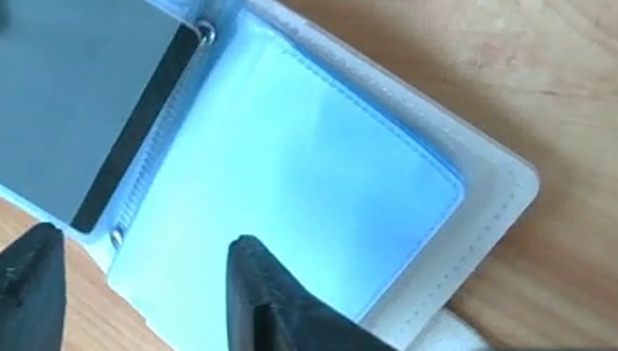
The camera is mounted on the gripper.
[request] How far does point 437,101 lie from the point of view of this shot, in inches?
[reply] around 6.9in
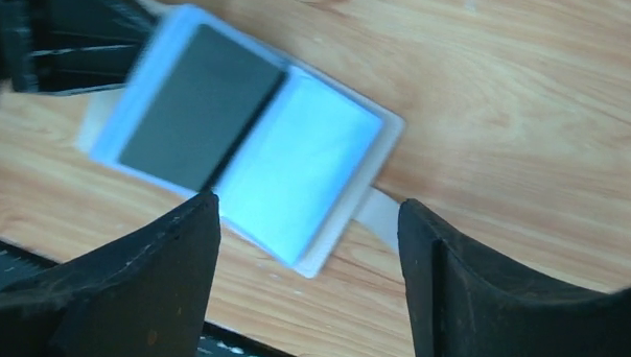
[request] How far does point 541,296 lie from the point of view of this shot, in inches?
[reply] around 2.6in
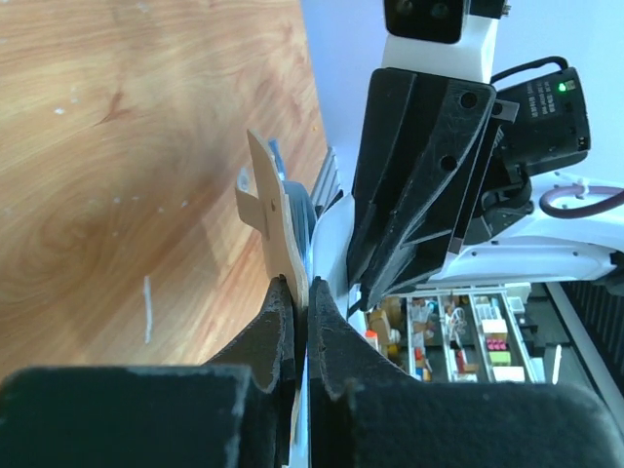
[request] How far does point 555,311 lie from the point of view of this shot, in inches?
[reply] around 184.9in
